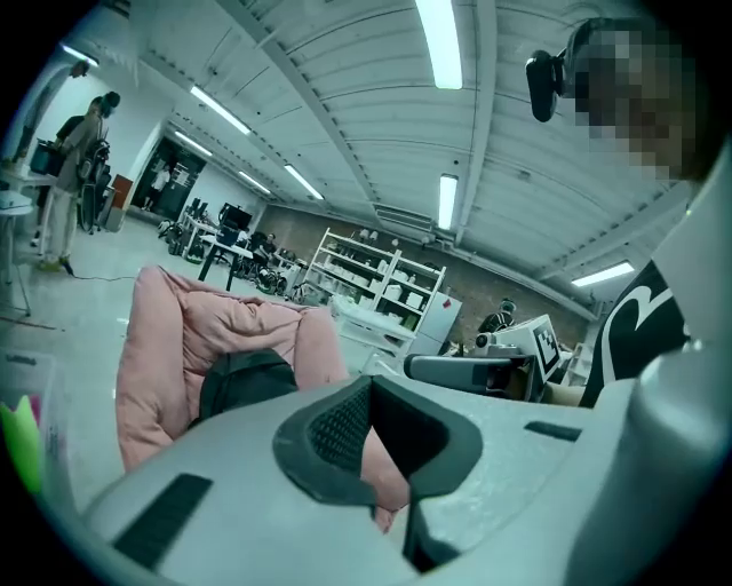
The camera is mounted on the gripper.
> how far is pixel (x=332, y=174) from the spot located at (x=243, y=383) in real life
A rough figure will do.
4.2 metres
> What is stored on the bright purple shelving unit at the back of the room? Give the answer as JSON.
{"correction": "The shelving unit is white or pale, not bright purple.", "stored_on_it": "various boxes and small items"}
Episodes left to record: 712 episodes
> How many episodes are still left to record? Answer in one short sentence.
There are 712 episodes left to record.
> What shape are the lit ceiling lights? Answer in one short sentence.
The ceiling lights are long, narrow rectangles.
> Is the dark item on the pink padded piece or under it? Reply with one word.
On
